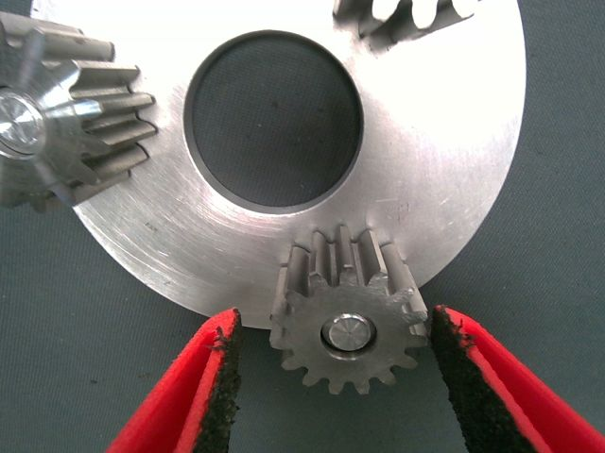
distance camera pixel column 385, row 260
It's 0.102 m away.
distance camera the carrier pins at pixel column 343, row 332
It's 0.091 m away.
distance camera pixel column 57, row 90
It's 0.076 m away.
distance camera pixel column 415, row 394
It's 0.147 m away.
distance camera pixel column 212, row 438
It's 0.064 m away.
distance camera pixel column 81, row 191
It's 0.086 m away.
